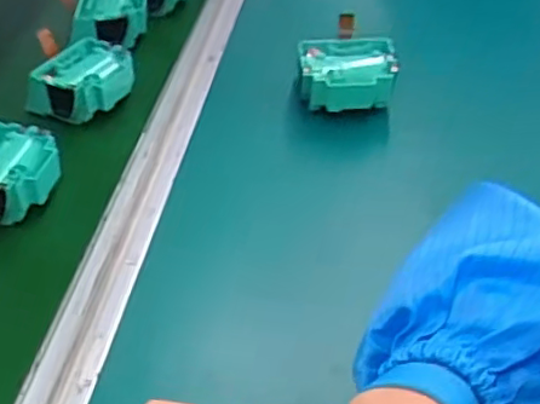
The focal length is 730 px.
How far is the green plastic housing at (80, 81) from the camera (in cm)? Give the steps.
Edges: (28, 112), (130, 52)
Real size ≈ 10.0 cm
Apparent size = √((130 - 28)² + (112 - 52)²) = 118 px
Distance from the camera = focal length · real size / apparent size = 730 · 10.0 / 118 = 61.9 cm
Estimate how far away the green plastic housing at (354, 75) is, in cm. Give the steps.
Edges: (297, 72), (398, 72)
Real size ≈ 8.0 cm
Apparent size = 398 - 297 = 101 px
Distance from the camera = focal length · real size / apparent size = 730 · 8.0 / 101 = 57.8 cm
